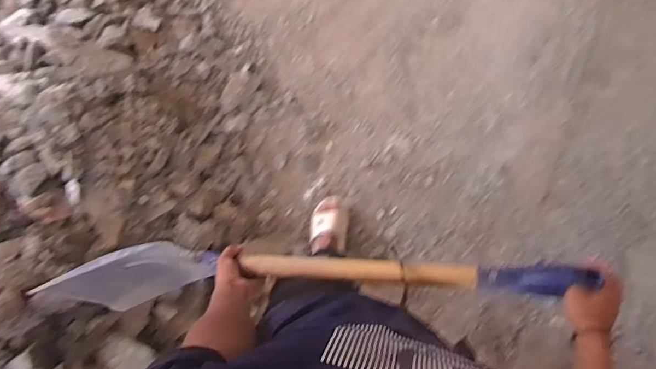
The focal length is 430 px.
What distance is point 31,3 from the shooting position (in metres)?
1.573

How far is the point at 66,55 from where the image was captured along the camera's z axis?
1.402m

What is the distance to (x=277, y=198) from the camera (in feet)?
4.950

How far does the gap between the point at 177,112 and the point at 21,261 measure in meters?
0.633

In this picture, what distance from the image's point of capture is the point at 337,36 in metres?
1.618

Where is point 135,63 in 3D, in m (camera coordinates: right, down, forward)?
(-0.646, -0.405, 1.436)

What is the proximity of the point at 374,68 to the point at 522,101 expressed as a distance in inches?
20.90

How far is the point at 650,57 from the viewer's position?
1.491 metres

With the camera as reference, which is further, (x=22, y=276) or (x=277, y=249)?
(x=277, y=249)

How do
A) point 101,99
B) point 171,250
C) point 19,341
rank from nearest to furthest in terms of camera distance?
point 171,250 < point 19,341 < point 101,99

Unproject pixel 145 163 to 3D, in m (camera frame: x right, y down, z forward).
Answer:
(-0.566, -0.064, 1.331)

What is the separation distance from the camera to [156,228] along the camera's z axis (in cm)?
134.7

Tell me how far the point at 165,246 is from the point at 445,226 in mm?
969

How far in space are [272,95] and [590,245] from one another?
3.876 ft

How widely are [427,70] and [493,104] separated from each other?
0.858 feet

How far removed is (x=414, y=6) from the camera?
1597 millimetres

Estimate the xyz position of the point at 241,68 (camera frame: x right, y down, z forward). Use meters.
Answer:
(-0.319, -0.428, 1.580)

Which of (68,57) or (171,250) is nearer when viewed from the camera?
(171,250)

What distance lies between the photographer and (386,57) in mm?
1580

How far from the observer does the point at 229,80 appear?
5.123 ft

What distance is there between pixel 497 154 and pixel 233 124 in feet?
3.053

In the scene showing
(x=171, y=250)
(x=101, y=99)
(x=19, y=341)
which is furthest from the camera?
(x=101, y=99)
